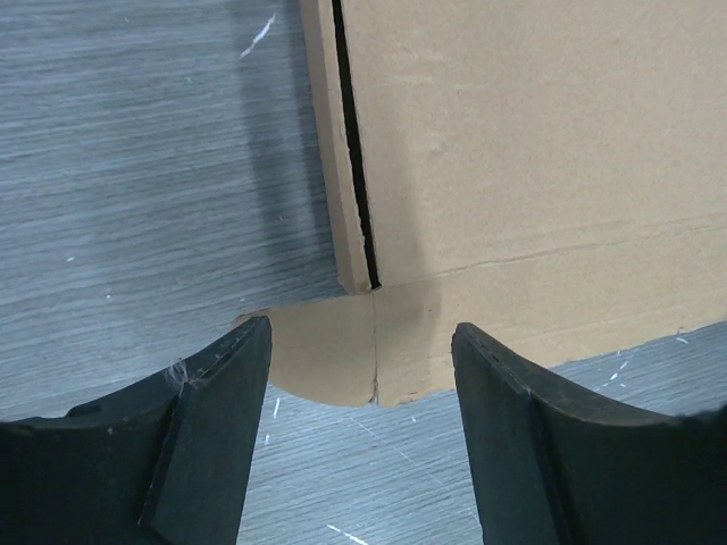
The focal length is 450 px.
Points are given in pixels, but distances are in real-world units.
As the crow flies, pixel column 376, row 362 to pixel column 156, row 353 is 107 mm.
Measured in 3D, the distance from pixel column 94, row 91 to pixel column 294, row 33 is 89 mm.
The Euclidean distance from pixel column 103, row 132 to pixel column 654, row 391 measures 333 mm.
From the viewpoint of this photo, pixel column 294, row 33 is 199 mm away.
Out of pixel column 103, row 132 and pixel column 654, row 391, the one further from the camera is pixel column 654, row 391.
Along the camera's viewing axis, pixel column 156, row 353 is 206 mm out.
